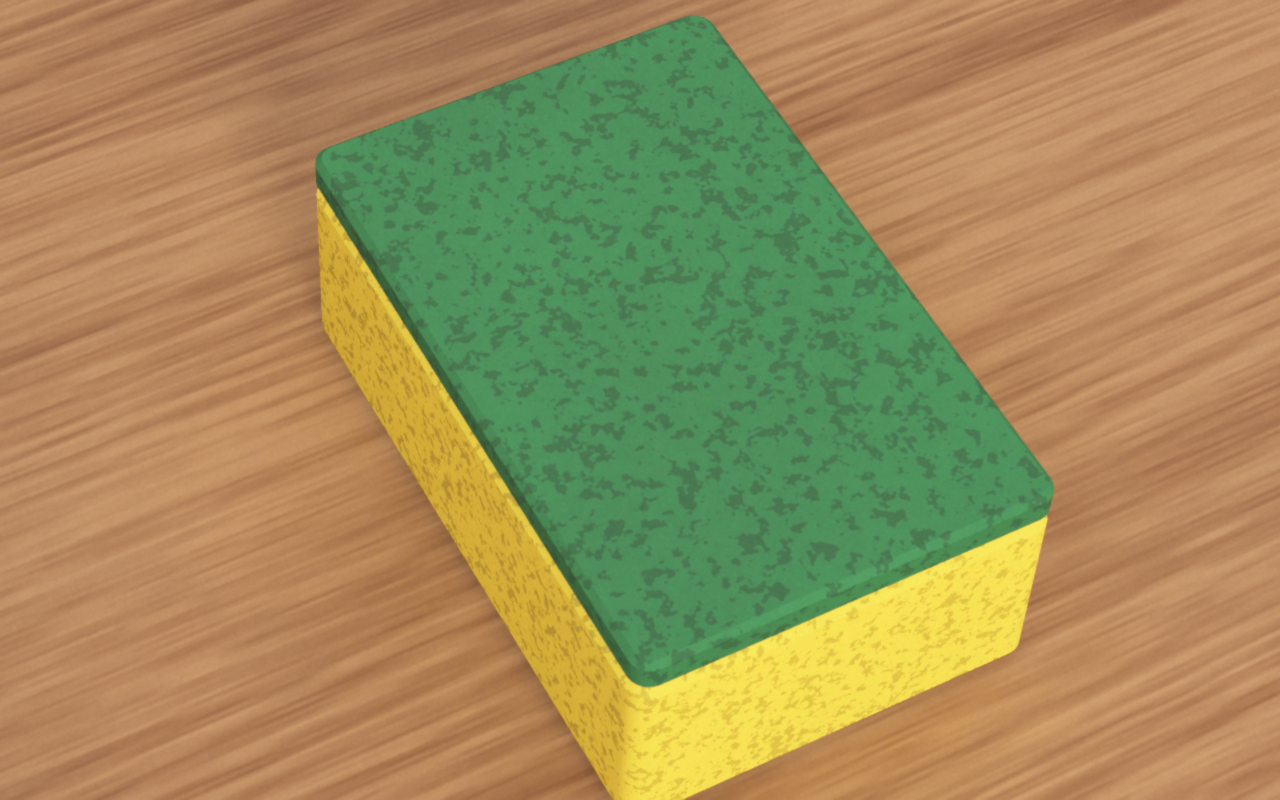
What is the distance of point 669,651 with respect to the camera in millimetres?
463

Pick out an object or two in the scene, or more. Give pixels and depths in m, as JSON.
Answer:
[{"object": "sponge", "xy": [676, 408], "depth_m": 0.487}]

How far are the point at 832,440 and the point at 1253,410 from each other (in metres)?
0.09

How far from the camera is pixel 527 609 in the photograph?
1.630 feet

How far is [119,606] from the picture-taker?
1.678 ft

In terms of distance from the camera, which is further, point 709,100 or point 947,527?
point 709,100

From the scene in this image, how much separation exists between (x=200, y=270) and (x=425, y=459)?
0.191 ft

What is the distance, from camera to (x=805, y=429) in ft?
1.59

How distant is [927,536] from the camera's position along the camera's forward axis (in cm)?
47.6

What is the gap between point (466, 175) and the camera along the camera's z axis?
0.51 meters

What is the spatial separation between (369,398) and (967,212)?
10.3 cm

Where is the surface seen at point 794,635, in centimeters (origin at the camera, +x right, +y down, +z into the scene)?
(2.1, 3.2, 47.4)

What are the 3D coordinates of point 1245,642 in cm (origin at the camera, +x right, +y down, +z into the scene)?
(8.9, 3.6, 51.6)

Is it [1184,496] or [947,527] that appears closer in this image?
[947,527]

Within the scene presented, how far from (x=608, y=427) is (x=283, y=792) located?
69 mm

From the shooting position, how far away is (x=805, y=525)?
476mm

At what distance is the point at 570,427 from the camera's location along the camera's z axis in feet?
1.59
